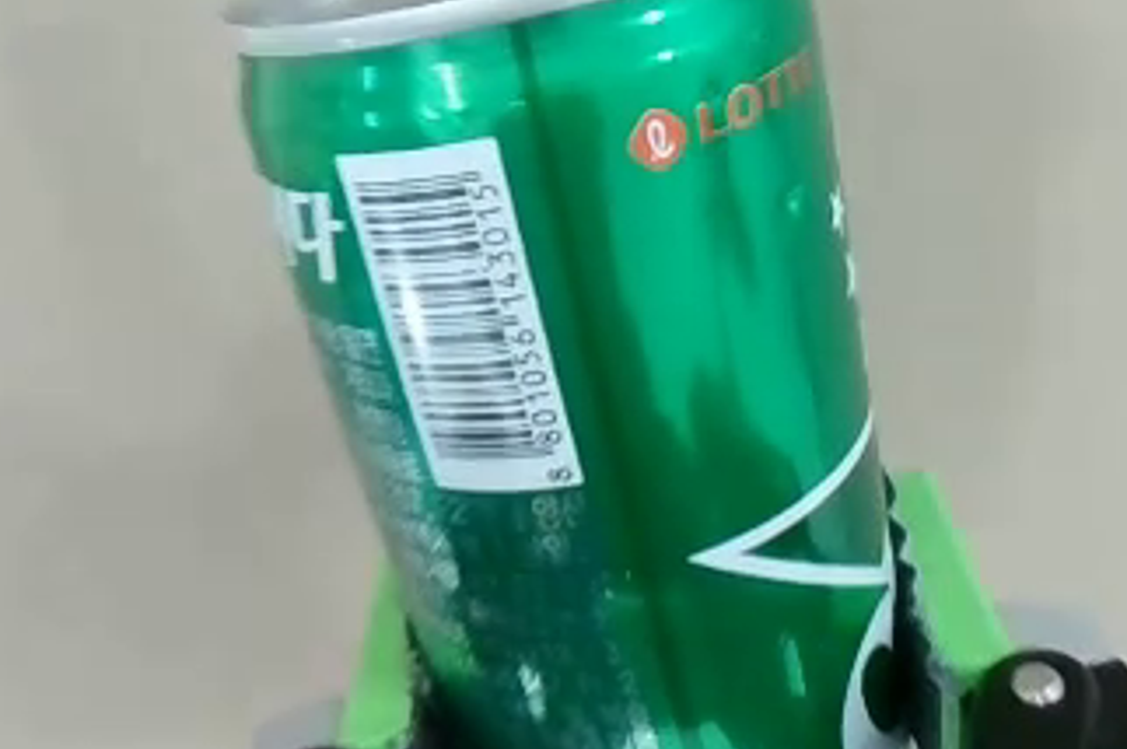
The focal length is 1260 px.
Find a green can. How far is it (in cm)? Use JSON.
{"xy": [540, 131], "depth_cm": 9.7}
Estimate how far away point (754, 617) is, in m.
0.116
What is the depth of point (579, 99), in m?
0.097
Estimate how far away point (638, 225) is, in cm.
10.1
